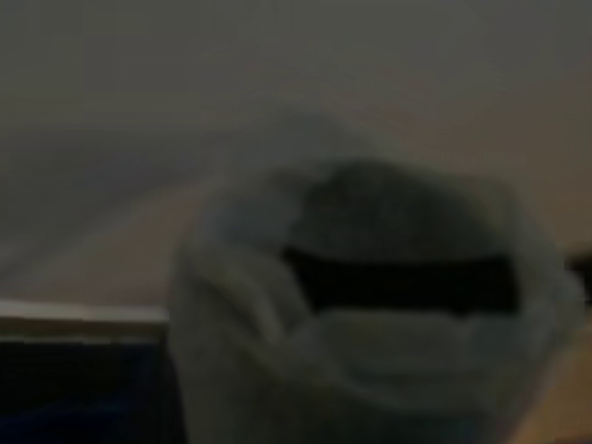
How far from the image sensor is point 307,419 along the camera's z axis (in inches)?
2.59

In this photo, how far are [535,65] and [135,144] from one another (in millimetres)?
230

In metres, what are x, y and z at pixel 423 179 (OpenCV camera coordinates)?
(0.013, -0.004, 0.080)

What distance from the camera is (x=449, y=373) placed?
0.07m

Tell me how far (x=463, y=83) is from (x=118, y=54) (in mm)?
205

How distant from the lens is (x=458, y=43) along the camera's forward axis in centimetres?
39.5

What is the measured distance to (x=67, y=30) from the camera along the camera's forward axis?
31.0 cm

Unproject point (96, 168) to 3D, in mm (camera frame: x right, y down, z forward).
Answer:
(-121, -33, 448)

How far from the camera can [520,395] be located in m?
0.07

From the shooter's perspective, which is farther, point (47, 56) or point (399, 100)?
point (399, 100)

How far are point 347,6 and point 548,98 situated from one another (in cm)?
19.7

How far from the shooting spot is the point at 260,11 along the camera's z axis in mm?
330

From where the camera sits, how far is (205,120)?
1.366ft

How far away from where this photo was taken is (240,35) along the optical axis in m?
0.34

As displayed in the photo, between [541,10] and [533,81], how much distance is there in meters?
0.08

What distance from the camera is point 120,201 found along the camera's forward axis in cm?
50.4

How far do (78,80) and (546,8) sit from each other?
0.23 metres

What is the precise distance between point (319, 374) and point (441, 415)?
0.036ft

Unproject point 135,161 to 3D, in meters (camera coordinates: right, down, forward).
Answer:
(-0.097, -0.037, 0.448)

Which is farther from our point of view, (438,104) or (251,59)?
(438,104)

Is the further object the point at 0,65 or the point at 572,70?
the point at 572,70
